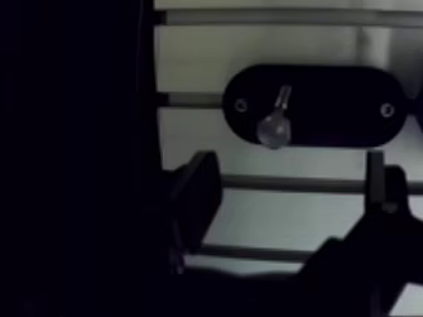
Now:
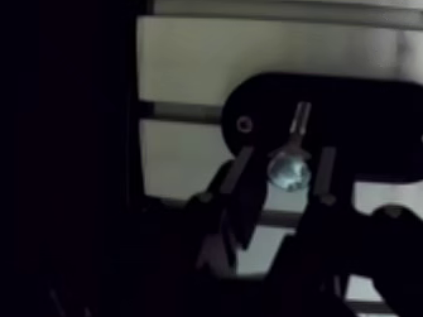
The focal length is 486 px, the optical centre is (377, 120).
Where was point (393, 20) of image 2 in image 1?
[354, 19]
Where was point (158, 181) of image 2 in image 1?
[172, 157]
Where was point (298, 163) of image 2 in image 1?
[280, 126]
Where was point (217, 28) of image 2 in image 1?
[217, 32]
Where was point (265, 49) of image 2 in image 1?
[255, 47]
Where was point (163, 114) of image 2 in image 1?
[176, 102]
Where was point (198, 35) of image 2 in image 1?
[203, 39]
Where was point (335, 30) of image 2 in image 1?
[308, 30]
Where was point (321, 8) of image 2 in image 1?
[297, 13]
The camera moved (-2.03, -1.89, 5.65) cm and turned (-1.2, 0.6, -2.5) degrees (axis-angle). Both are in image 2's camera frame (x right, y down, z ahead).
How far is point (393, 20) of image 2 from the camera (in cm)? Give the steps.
In image 1: (354, 19)
Lens distortion: small
With the camera's turn undone = (354, 19) rotated by (1.2, -0.6, 2.5) degrees = (353, 7)
Shift in x = 353 - 393 = -40 px
Pixels from centre = 353 - 377 = -24 px
Depth = (focal length × move right - pixels from centre × move ahead) / shift = (486 × (-2.03) - (-24) × 5.65) / (-40) = (-986.58 - (-135.6)) / (-40) = -850.98 / (-40) = 21.3 cm
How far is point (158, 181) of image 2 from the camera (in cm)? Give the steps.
In image 1: (172, 157)
Lens distortion: too large to triangulate
Depth ≈ 22.4 cm
